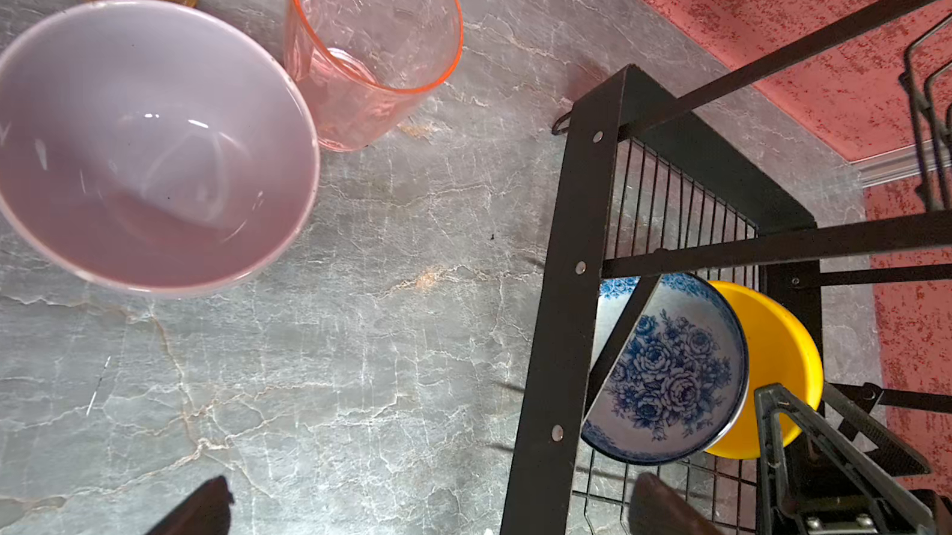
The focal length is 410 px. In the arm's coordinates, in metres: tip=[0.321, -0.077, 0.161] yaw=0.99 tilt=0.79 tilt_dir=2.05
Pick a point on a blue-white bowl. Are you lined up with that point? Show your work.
Blue-white bowl: at (672, 396)
Where the gripper would land if lowered vertically: (305, 418)
Error right in the picture ~ 0.216 m
Error up in the picture ~ 0.006 m
Picture right, in the arm's axes = (cos(yaw), sin(yaw)) = (cos(0.99), sin(0.99)) = (0.549, 0.836)
Picture up, in the arm's axes = (-sin(yaw), cos(yaw)) = (-0.836, 0.549)
Move = error right * picture right + error up * picture up = 0.216 * (0.549, 0.836) + 0.006 * (-0.836, 0.549) = (0.114, 0.184) m
New position = tip + move = (0.321, -0.077) + (0.114, 0.184) = (0.435, 0.107) m
Length of the move = sqrt(0.114**2 + 0.184**2) = 0.216 m
Lined up (within 0.02 m)? 0.216 >= 0.02, so no
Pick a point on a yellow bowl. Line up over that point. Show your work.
Yellow bowl: at (784, 353)
Where the gripper would land if lowered vertically: (305, 418)
Error right in the picture ~ 0.297 m
Error up in the picture ~ 0.031 m
Picture right, in the arm's axes = (cos(yaw), sin(yaw)) = (cos(0.99), sin(0.99)) = (0.549, 0.836)
Picture up, in the arm's axes = (-sin(yaw), cos(yaw)) = (-0.836, 0.549)
Move = error right * picture right + error up * picture up = 0.297 * (0.549, 0.836) + 0.031 * (-0.836, 0.549) = (0.137, 0.265) m
New position = tip + move = (0.321, -0.077) + (0.137, 0.265) = (0.458, 0.188) m
Length of the move = sqrt(0.137**2 + 0.265**2) = 0.298 m
Lined up already (within 0.02 m)? 0.298 >= 0.02, so no
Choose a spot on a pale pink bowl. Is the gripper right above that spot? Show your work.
Pale pink bowl: at (148, 141)
Where the gripper would land if lowered vertically: (305, 418)
Error right in the picture ~ -0.088 m
Error up in the picture ~ 0.136 m
Picture right, in the arm's axes = (cos(yaw), sin(yaw)) = (cos(0.99), sin(0.99)) = (0.549, 0.836)
Picture up, in the arm's axes = (-sin(yaw), cos(yaw)) = (-0.836, 0.549)
Move = error right * picture right + error up * picture up = -0.088 * (0.549, 0.836) + 0.136 * (-0.836, 0.549) = (-0.162, 0.001) m
New position = tip + move = (0.321, -0.077) + (-0.162, 0.001) = (0.159, -0.076) m
Length of the move = sqrt((-0.162)**2 + 0.001**2) = 0.162 m
Lined up (within 0.02 m)? 0.162 >= 0.02, so no
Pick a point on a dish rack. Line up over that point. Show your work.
Dish rack: at (664, 203)
Where the gripper would land if lowered vertically: (305, 418)
Error right in the picture ~ 0.335 m
Error up in the picture ~ 0.168 m
Picture right, in the arm's axes = (cos(yaw), sin(yaw)) = (cos(0.99), sin(0.99)) = (0.549, 0.836)
Picture up, in the arm's axes = (-sin(yaw), cos(yaw)) = (-0.836, 0.549)
Move = error right * picture right + error up * picture up = 0.335 * (0.549, 0.836) + 0.168 * (-0.836, 0.549) = (0.043, 0.372) m
New position = tip + move = (0.321, -0.077) + (0.043, 0.372) = (0.364, 0.295) m
Length of the move = sqrt(0.043**2 + 0.372**2) = 0.374 m
Lined up already (within 0.02 m)? 0.374 >= 0.02, so no
